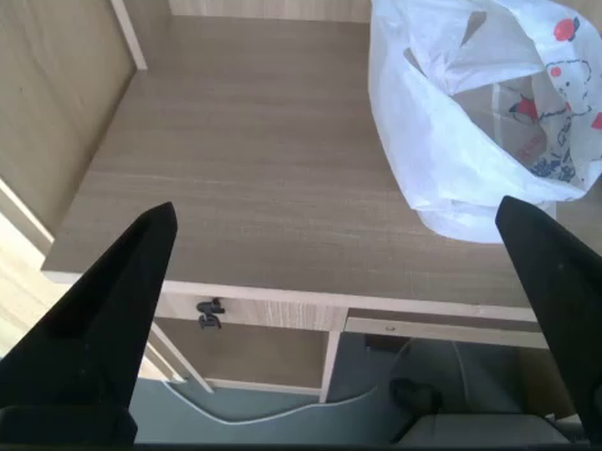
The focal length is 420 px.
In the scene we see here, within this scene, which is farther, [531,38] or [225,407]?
[225,407]

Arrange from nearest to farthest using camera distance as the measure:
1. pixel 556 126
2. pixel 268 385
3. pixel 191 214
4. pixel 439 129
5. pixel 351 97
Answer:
pixel 439 129 → pixel 191 214 → pixel 556 126 → pixel 351 97 → pixel 268 385

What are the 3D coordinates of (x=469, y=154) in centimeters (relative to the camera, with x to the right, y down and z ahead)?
(13.9, -5.8, 35.5)

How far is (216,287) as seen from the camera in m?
0.417

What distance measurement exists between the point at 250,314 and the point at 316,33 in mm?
443

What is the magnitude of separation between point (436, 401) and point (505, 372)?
0.651 ft

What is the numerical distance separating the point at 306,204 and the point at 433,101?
17.6cm

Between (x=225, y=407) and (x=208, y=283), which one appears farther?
(x=225, y=407)

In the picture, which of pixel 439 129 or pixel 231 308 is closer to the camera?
pixel 439 129

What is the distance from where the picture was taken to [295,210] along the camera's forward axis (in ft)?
1.531

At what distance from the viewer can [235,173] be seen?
49.6cm

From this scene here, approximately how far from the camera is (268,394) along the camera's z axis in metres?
1.032

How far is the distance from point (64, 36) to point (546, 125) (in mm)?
567

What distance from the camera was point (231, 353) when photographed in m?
0.963

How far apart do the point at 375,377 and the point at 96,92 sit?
0.877 metres

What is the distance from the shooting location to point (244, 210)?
0.466m

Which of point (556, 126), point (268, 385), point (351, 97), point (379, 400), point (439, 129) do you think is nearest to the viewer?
point (439, 129)

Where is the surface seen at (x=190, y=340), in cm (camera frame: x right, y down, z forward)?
(-21.7, 22.6, 81.8)

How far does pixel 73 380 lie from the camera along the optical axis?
0.076 metres

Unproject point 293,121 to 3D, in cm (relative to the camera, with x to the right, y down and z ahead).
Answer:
(-1.1, -13.2, 54.8)

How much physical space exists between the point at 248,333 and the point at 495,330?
61.5 centimetres

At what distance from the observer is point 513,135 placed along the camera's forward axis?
0.535 meters

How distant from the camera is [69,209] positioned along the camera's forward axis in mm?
463
